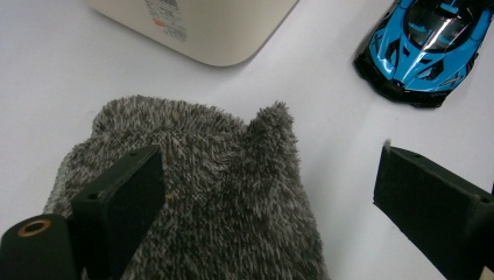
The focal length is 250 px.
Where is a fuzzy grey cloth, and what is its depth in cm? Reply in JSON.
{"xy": [233, 231], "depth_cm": 11.5}
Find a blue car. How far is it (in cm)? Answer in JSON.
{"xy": [416, 60], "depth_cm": 17.3}
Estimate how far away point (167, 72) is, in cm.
19.4
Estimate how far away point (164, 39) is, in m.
0.183
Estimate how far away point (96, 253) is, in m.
0.062
